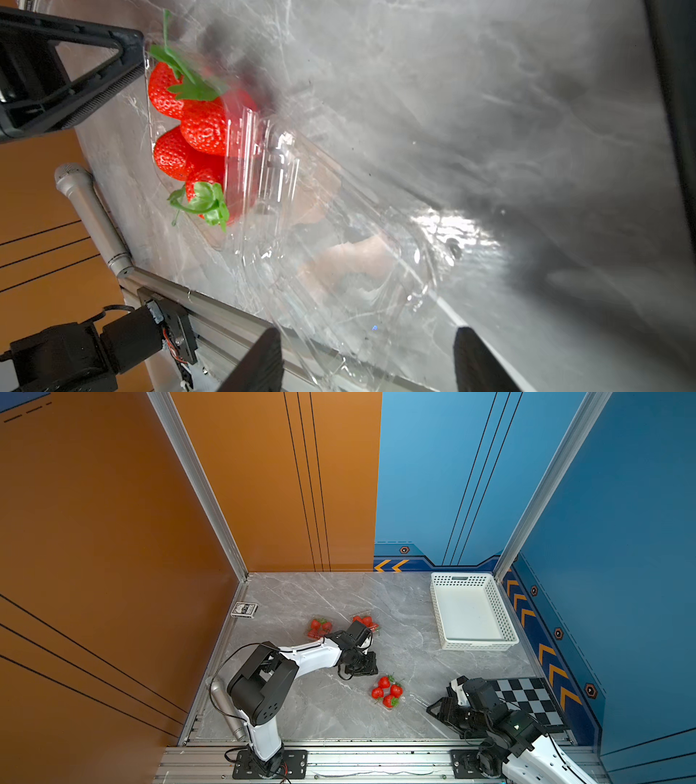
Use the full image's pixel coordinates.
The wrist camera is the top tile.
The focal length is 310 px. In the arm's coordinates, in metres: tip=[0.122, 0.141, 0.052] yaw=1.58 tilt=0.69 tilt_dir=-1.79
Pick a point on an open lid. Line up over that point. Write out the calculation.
Open lid: at (355, 280)
Going straight down, the gripper lands at: (438, 272)
Error right in the picture ≈ -0.045 m
Error up in the picture ≈ -0.025 m
Picture right, in the arm's axes = (cos(yaw), sin(yaw)) = (cos(1.58), sin(1.58)) = (-0.009, 1.000)
Picture up, in the arm's axes = (-sin(yaw), cos(yaw)) = (-1.000, -0.009)
Move = error right × picture right + error up × picture up = -0.045 × (-0.009, 1.000) + (-0.025) × (-1.000, -0.009) = (0.025, -0.045) m
Goal = tip + move = (0.122, 0.141) + (0.025, -0.045) = (0.147, 0.096) m
Length of the move = √(0.025² + (-0.045)²) = 0.051 m
Lined up before the move (within 0.02 m)? 0.051 ≥ 0.02, so no
